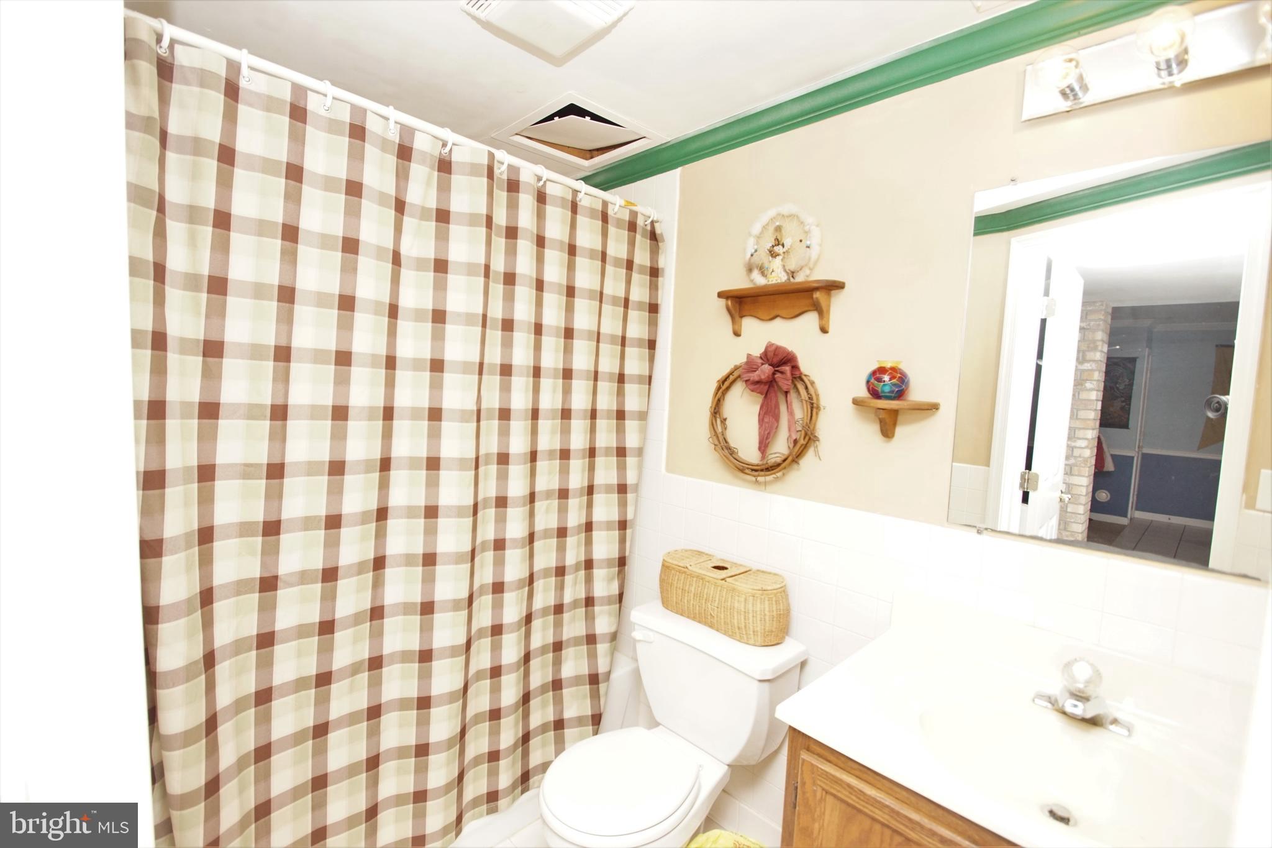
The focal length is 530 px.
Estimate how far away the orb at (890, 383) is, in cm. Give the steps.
Edges: (865, 381), (910, 381)
Physical size ≈ 11.1 cm
Size in the image = 910 − 865 = 45 px
Depth = focal length × physical size / size in the image = 530 × 11.1 / 45 = 130.7 cm
